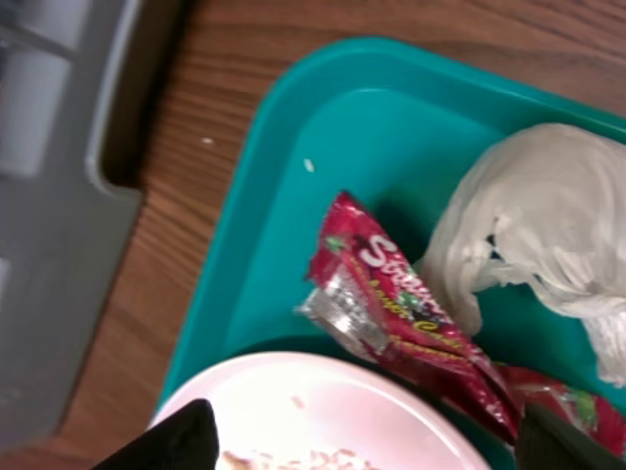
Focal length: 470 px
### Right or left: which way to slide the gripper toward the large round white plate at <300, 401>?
left

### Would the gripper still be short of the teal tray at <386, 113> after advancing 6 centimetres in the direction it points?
Yep

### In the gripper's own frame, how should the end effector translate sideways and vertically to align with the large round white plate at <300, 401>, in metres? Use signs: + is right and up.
-0.028, -0.069

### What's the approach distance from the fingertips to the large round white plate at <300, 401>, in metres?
0.084

